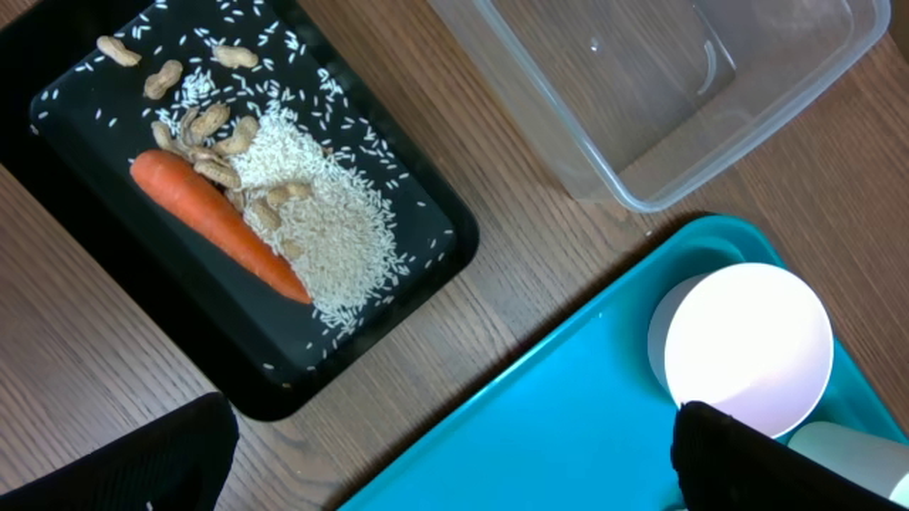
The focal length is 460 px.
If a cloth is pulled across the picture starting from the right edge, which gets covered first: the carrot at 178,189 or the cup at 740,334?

the cup

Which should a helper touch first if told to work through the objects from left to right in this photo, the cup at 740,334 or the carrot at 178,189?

the carrot

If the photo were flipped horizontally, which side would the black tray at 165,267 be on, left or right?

right

